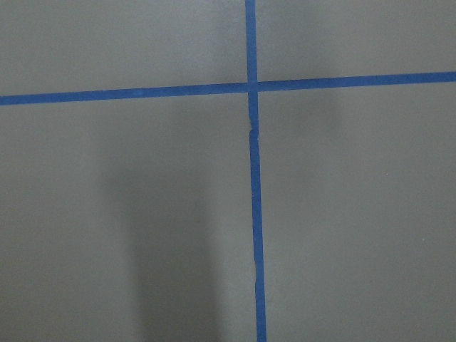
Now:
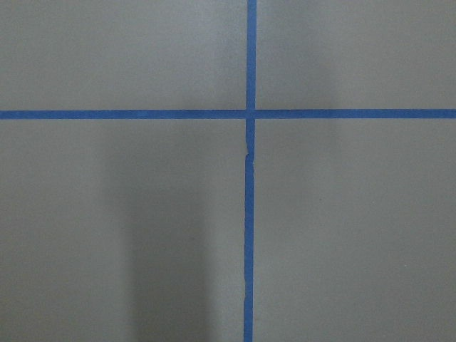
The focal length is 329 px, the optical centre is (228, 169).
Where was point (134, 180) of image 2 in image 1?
[133, 163]
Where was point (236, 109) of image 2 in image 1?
[237, 82]
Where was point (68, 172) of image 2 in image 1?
[65, 158]
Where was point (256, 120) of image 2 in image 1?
[259, 93]
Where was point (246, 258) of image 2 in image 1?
[255, 239]
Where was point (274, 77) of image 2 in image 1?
[276, 46]
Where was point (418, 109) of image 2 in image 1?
[432, 72]
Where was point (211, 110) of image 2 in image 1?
[211, 85]
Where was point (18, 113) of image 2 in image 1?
[8, 99]
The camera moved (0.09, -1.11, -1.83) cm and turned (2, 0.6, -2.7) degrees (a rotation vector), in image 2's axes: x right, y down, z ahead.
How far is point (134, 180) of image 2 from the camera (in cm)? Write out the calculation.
Match in image 1: (133, 163)
Lens distortion: small
Without the rotation = (133, 163) rotated by (-2, -0.6, 2.7) degrees = (129, 170)
Parallax in y = 170 - 180 = -10 px
Pixels from centre = 170 - 169 = 1 px
Depth = (focal length · move down - pixels from centre · move ahead) / parallax = (329 · (-1.11) - 1 · (-1.83)) / (-10) = (-365.19 - (-1.83)) / (-10) = -363.36 / (-10) = 36.3 cm
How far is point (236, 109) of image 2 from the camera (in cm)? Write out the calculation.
Match in image 1: (237, 82)
Lens distortion: small
Without the rotation = (237, 82) rotated by (-2, -0.6, 2.7) degrees = (237, 95)
Parallax in y = 95 - 109 = -14 px
Pixels from centre = 95 - 169 = -74 px
Depth = (focal length · move down - pixels from centre · move ahead) / parallax = (329 · (-1.11) - (-74) · (-1.83)) / (-14) = (-365.19 - 135.42) / (-14) = -500.61 / (-14) = 35.8 cm
